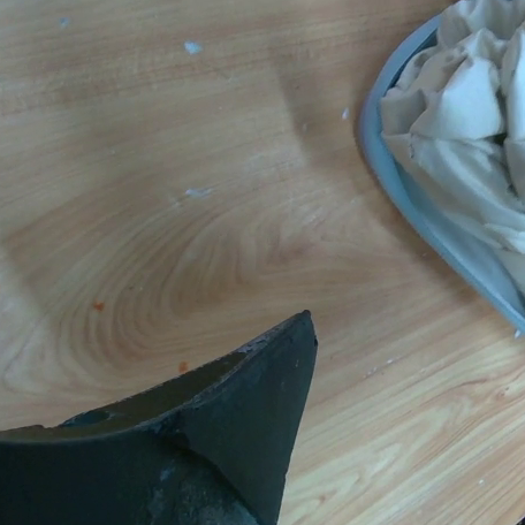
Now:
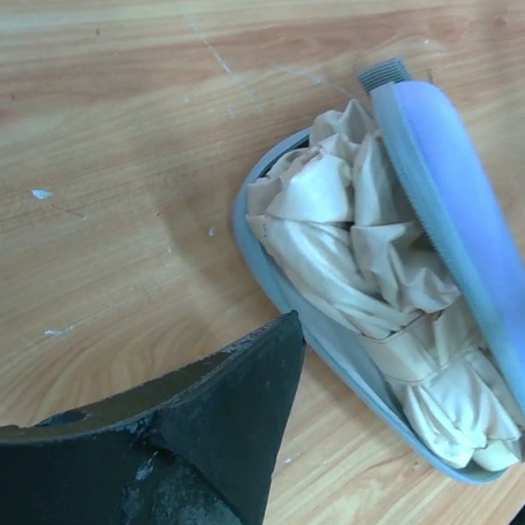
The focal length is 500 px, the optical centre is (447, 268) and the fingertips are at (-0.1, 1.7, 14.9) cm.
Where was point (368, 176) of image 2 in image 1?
[523, 80]
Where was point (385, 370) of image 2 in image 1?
[522, 281]
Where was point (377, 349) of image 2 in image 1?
[517, 262]
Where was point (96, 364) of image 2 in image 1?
[227, 232]
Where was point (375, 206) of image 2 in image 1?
out of view
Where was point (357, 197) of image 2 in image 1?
[510, 105]
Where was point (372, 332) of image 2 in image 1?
[518, 247]
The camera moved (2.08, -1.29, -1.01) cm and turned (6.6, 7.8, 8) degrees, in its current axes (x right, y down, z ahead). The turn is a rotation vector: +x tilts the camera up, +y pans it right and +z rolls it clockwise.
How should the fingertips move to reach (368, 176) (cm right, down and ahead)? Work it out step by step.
Match in image 1: (523, 80)
Lens distortion: small
With the camera's turn undone = (523, 80) rotated by (-6.6, -7.8, -8) degrees = (431, 141)
Parallax in x = 431 - 368 = 63 px
Pixels from centre = 431 - 447 = -16 px
Depth = (focal length * move right - pixels from centre * move ahead) / parallax = (500 * 2.08 - (-16) * (-1.01)) / 63 = (1040 - 16.16) / 63 = 1023.84 / 63 = 16.3 cm
Right of the camera = (x - centre x) * depth / focal length = (368 - 447) * 16.3 / 500 = -2.6 cm
Down from the camera = (y - centre y) * depth / focal length = (176 - 268) * 16.3 / 500 = -3.0 cm
From the fingertips = (right, down, depth) - fingertips = (-2.6, -3.0, 16.3) - (-0.1, 1.7, 14.9) = (-2.5, -4.7, 1.4) cm
Between the fingers? no
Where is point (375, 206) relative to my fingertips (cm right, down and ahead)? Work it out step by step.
Match in image 1: out of view, so can't triangulate
Estimated depth: about 15.6 cm
Right of the camera = (x - centre x) * depth / focal length = (375 - 447) * 15.6 / 500 = -2.2 cm
Down from the camera = (y - centre y) * depth / focal length = (206 - 268) * 15.6 / 500 = -1.9 cm
From the fingertips = (right, down, depth) - fingertips = (-2.2, -1.9, 15.6) - (-0.1, 1.7, 14.9) = (-2.1, -3.6, 0.7) cm
Between the fingers? no
